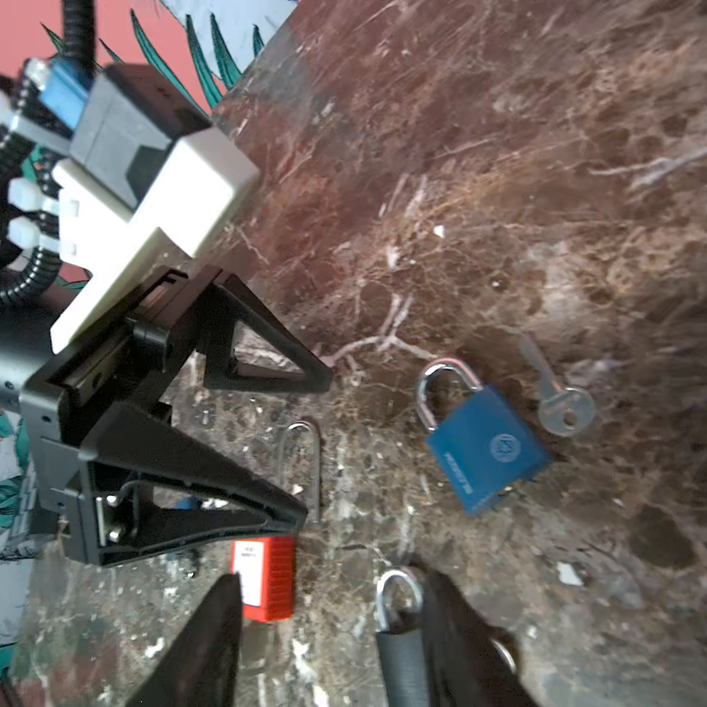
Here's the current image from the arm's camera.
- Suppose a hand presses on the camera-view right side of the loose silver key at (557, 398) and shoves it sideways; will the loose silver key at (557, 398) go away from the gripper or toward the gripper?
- toward the gripper
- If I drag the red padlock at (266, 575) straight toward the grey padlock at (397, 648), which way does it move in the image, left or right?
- right
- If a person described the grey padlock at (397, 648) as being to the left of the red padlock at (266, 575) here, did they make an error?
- yes
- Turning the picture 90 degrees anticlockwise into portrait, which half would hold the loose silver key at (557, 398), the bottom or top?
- top
